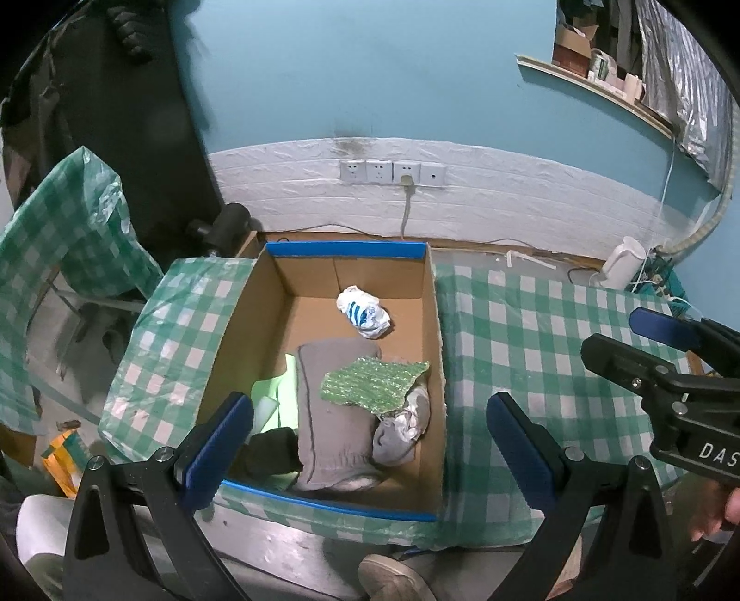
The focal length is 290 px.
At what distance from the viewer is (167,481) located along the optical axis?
52 millimetres

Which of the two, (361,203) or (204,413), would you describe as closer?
(204,413)

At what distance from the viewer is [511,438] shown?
8.3 centimetres

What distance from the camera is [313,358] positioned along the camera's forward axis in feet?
1.164

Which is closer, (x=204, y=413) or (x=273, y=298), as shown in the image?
(x=204, y=413)

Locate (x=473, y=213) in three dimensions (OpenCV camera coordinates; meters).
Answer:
(0.369, -0.344, 0.906)

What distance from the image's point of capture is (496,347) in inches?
14.67

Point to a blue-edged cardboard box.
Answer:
(430,315)

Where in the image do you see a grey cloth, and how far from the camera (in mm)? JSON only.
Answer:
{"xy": [333, 416], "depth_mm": 287}

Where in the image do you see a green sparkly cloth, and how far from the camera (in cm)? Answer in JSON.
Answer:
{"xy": [375, 382], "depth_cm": 27.5}

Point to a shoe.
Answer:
(393,578)

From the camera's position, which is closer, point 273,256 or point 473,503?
point 473,503

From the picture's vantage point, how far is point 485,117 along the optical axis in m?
0.623

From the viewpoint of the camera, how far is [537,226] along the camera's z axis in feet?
2.922

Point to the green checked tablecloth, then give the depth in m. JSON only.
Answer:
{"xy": [532, 352], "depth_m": 0.372}

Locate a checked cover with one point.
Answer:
[70,222]

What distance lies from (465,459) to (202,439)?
0.291 m

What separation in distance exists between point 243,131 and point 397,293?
0.792 m

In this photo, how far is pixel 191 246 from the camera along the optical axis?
0.847 meters

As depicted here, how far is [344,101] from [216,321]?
0.683 m

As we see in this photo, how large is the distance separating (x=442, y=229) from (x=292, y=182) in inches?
22.26

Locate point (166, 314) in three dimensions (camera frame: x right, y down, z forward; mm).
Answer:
(-379, 5, 436)

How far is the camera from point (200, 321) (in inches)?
17.25
